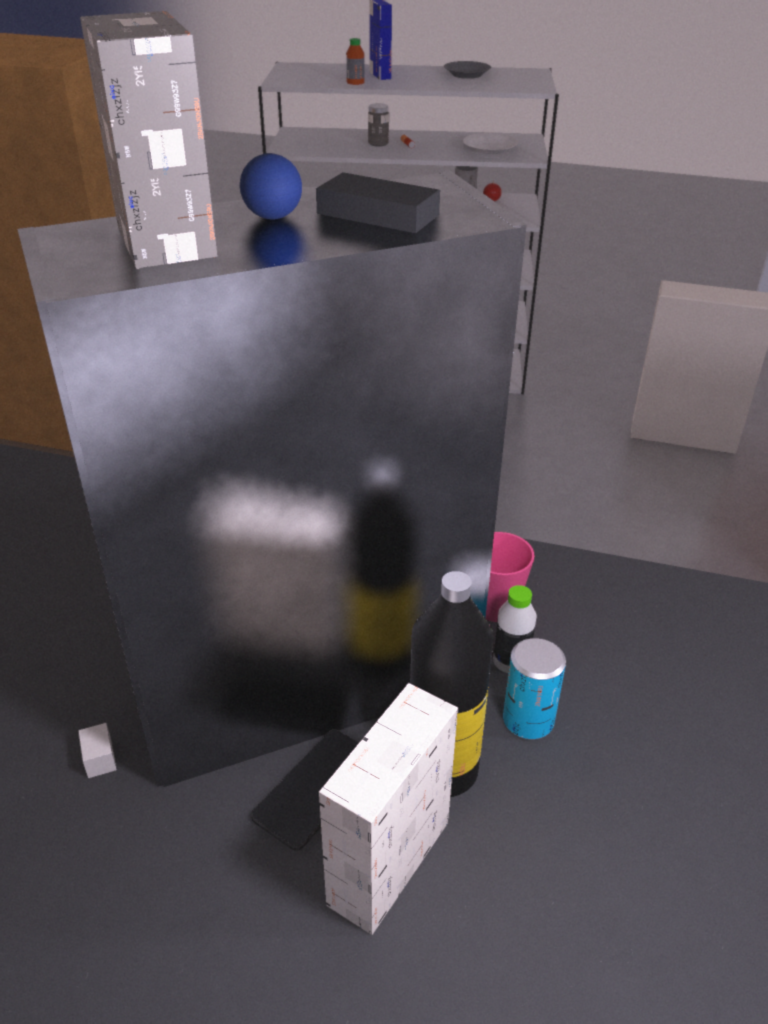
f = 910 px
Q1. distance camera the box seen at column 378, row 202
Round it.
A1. ~82 cm

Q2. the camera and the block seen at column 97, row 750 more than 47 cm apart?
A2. yes

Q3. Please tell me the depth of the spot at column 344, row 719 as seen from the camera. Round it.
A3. ~116 cm

